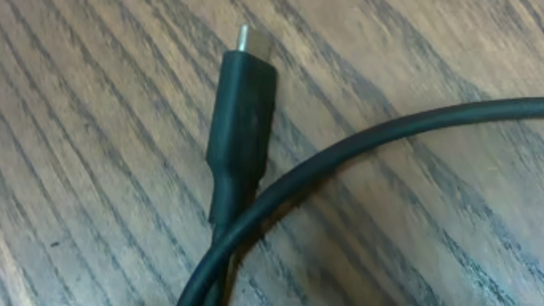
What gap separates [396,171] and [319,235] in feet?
0.068

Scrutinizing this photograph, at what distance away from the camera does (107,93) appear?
119 millimetres

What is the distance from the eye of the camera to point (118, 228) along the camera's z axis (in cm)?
11.2

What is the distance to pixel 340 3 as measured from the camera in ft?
0.379

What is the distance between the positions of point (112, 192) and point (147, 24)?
0.039 metres

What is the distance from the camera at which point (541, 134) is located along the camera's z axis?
0.341 feet

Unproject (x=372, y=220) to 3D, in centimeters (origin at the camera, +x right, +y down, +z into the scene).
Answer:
(2.1, 1.4, 10.5)

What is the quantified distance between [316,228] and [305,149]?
0.056ft

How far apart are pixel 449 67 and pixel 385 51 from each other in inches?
0.55

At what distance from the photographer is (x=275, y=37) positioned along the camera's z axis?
4.57 inches

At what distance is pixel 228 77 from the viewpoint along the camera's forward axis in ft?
0.361

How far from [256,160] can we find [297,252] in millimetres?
21

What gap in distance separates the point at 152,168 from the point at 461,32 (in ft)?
0.239

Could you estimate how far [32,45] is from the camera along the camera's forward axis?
0.124 metres

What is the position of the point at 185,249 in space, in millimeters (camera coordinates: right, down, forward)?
(-18, 20, 109)

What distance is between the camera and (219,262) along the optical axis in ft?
0.344

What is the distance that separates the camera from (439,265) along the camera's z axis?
0.101 metres

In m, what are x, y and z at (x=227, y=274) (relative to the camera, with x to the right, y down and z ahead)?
(-0.009, 0.025, 0.107)
